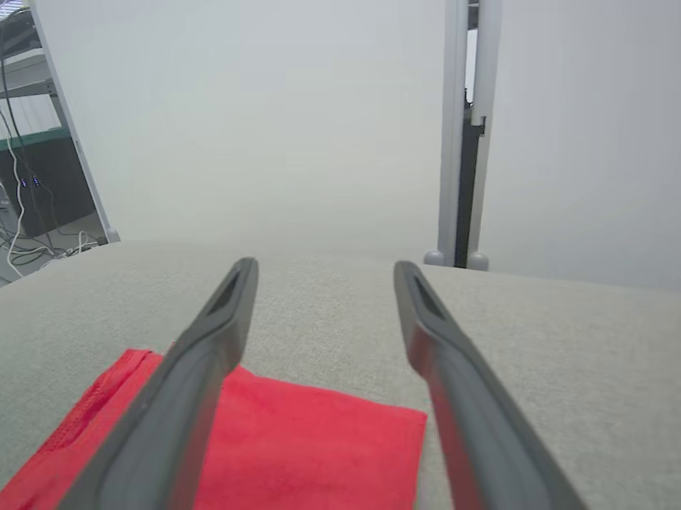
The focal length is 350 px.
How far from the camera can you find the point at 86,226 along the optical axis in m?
1.803

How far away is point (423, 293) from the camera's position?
0.096 m

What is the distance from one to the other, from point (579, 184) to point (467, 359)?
2.141 feet

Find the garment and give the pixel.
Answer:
[275, 445]

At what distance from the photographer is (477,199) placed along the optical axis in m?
0.666

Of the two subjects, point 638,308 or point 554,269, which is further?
point 554,269

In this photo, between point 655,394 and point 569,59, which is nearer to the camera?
point 655,394

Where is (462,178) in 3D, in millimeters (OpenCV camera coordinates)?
(233, -148, 667)

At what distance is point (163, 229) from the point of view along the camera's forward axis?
0.993 metres

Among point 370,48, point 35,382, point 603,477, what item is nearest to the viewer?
point 603,477

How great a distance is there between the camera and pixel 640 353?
0.263 meters

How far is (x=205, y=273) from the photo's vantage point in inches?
17.20

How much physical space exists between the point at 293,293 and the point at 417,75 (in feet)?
1.507

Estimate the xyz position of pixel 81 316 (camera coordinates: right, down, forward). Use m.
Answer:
(-0.275, 0.066, 0.356)

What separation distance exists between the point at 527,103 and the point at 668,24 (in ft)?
0.645

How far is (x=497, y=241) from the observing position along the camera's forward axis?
2.251ft

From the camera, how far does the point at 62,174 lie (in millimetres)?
1870

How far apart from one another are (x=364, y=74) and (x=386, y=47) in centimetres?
5.7
